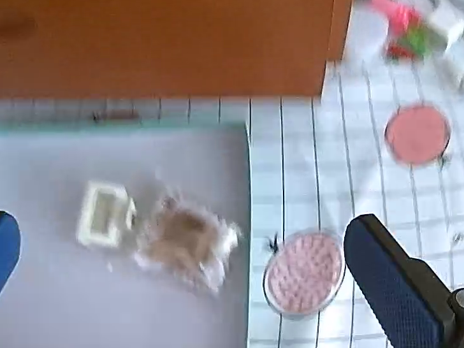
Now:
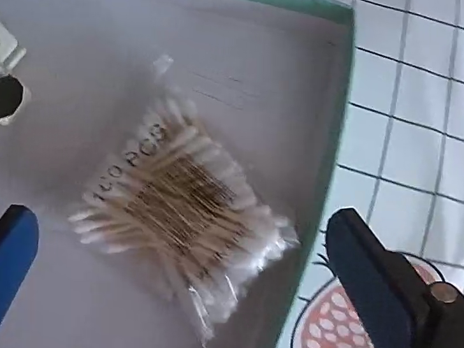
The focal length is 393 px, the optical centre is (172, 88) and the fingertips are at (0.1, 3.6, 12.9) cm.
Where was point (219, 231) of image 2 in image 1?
[206, 239]
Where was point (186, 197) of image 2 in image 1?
[186, 230]
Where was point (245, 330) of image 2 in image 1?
[233, 288]
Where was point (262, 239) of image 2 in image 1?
[228, 240]
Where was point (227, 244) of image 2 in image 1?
[212, 246]
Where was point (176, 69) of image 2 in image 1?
[166, 171]
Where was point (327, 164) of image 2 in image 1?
[248, 198]
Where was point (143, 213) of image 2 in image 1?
[168, 243]
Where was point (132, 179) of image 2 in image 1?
[159, 230]
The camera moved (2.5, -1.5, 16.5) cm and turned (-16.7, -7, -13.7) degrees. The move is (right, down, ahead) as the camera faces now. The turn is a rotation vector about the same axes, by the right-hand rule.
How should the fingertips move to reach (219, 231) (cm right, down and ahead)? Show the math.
Match in image 1: (206, 239)
Lens distortion: too large to triangulate
Depth: about 15.3 cm
Right of the camera: about 1.9 cm
Down from the camera: about 5.9 cm
From the fingertips = (right, down, depth) - fingertips = (1.9, 5.9, 15.3) - (0.1, 3.6, 12.9) = (1.8, 2.3, 2.4) cm
Between the fingers? no
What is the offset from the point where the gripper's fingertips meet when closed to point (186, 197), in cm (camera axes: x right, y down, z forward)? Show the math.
Match in image 1: (186, 230)
Lens distortion: too large to triangulate
Depth: about 15.9 cm
Right of the camera: about 0.6 cm
Down from the camera: about 4.6 cm
From the fingertips = (right, down, depth) - fingertips = (0.6, 4.6, 15.9) - (0.1, 3.6, 12.9) = (0.5, 1.0, 3.0) cm
Between the fingers? no
